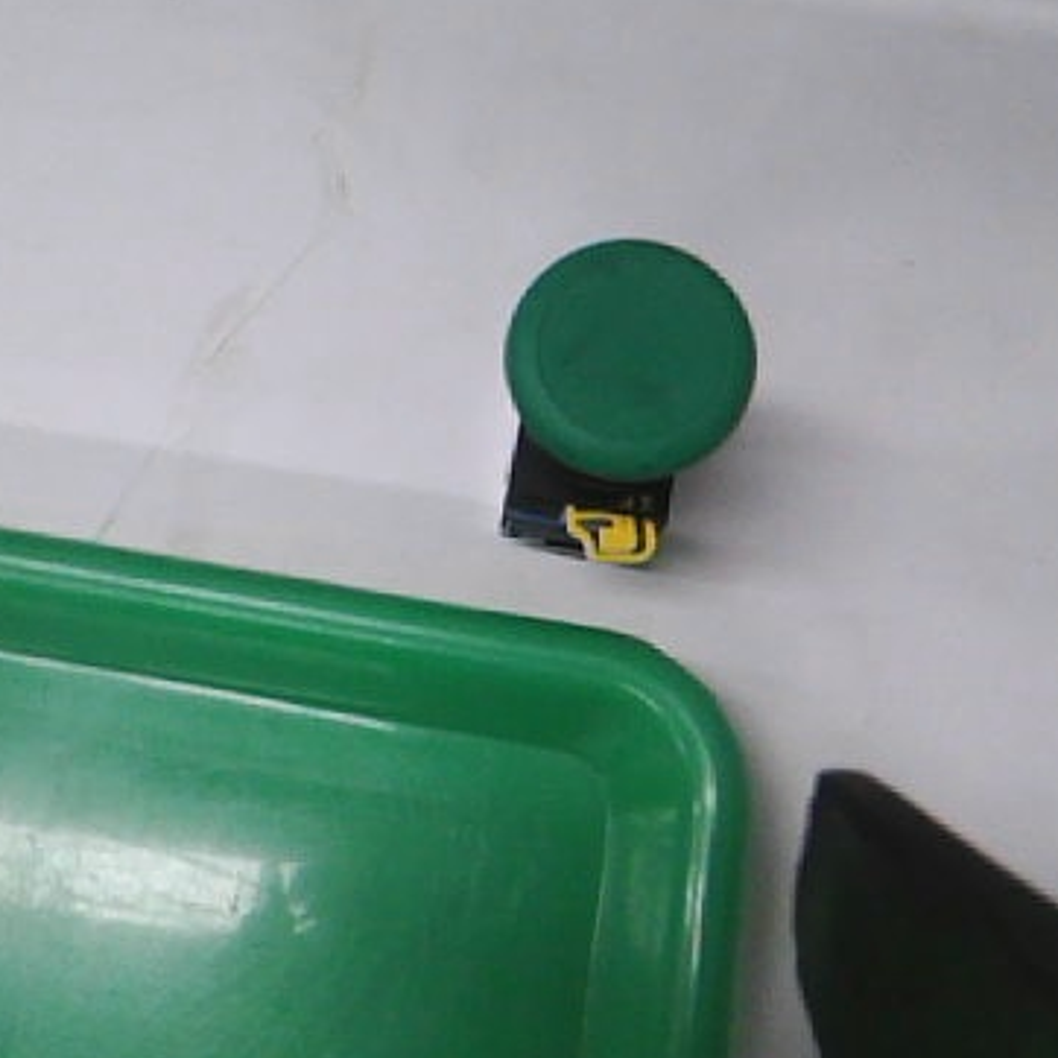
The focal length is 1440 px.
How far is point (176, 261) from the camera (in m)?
0.32
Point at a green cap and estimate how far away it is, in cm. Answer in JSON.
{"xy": [629, 355], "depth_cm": 22.7}
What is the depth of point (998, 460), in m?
0.30
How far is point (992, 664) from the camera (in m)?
0.29
